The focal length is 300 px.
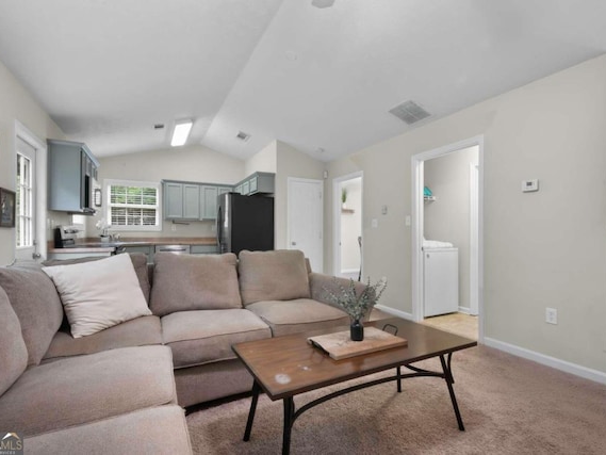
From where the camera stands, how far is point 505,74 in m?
2.49

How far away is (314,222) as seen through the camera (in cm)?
520

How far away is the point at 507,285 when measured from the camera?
2.72 m

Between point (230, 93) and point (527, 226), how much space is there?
365 cm

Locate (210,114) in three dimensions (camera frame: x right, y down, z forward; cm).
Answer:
(-143, -173, 461)

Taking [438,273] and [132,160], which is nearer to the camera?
[438,273]

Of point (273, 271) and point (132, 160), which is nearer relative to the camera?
point (273, 271)

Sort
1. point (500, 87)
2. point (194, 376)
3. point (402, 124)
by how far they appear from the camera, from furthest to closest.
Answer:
point (402, 124) > point (500, 87) > point (194, 376)

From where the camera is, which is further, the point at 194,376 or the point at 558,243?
the point at 558,243

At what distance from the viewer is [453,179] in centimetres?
415

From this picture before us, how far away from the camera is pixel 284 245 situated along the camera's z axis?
4.94 metres

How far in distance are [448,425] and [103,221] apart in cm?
596

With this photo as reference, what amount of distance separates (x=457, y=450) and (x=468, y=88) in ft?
9.02

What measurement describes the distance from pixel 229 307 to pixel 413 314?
7.60 feet

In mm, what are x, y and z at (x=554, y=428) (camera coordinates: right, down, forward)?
(1326, 1064, 1629)

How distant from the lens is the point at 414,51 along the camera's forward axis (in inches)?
99.3

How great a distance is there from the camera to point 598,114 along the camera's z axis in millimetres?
2175

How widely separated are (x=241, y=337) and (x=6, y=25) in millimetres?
2487

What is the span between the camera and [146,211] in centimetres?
591

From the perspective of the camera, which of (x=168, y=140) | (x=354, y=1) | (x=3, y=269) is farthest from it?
(x=168, y=140)

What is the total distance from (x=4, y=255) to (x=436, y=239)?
4.69 meters

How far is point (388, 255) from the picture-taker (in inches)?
157

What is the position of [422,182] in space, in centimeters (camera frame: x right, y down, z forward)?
(141, -53, 362)
